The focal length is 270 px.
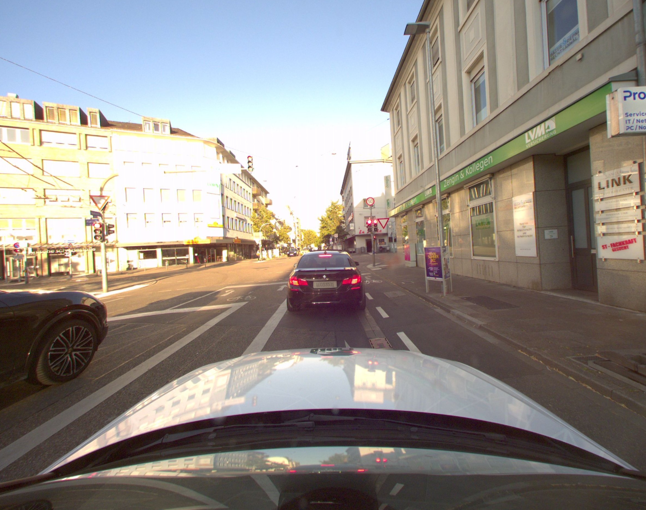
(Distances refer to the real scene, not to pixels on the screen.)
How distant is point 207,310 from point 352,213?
43599mm

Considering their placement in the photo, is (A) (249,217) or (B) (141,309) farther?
(A) (249,217)

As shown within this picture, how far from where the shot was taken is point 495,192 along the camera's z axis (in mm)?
7697

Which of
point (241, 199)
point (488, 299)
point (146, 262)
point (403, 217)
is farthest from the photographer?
point (241, 199)

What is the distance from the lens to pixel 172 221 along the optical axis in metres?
33.8

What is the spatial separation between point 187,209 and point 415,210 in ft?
99.4

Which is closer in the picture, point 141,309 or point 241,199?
point 141,309

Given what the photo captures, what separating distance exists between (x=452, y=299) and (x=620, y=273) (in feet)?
9.22

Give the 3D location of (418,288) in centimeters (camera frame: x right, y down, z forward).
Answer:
(291, 99, 810)

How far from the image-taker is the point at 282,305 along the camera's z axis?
23.5ft

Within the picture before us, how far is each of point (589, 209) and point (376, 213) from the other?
42073 millimetres

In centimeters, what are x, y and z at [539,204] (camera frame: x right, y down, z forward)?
(519, -120, 624)

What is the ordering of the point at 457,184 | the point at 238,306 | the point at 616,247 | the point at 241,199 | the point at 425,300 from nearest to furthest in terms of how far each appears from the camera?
the point at 616,247 < the point at 425,300 < the point at 238,306 < the point at 457,184 < the point at 241,199

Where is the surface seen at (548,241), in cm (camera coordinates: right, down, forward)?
(542, -34, 630)

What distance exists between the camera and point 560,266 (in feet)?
20.6

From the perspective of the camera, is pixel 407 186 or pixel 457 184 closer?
pixel 457 184

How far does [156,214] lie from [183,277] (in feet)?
66.1

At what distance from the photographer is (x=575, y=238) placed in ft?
20.0

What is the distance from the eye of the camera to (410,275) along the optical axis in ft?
36.7

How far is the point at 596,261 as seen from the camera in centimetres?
493

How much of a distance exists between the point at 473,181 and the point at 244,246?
4554cm

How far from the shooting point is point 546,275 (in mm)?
6315

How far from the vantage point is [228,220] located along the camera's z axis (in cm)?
4031
